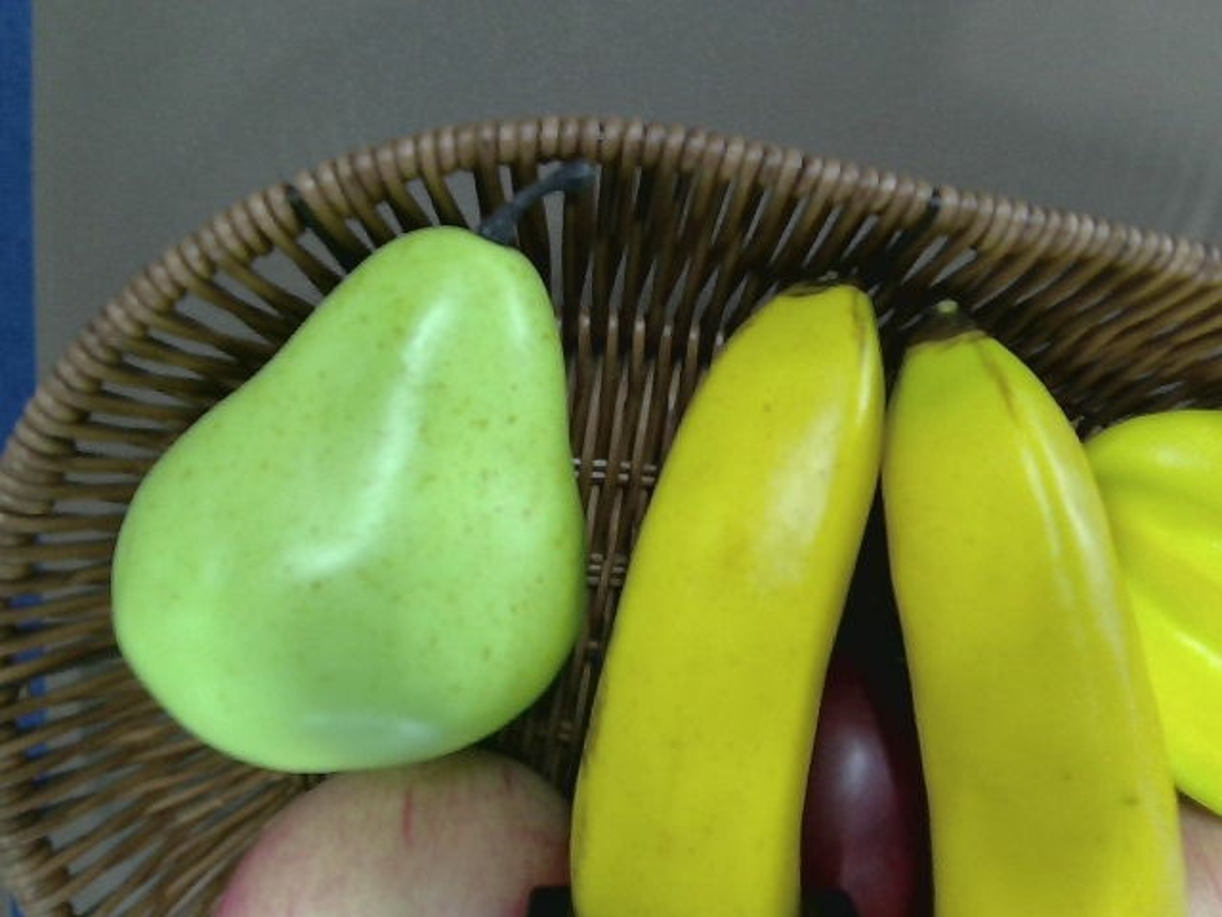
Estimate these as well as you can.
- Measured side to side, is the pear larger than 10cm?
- nope
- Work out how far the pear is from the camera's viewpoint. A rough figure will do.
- about 13cm
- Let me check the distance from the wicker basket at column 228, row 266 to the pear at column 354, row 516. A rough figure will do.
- about 5cm
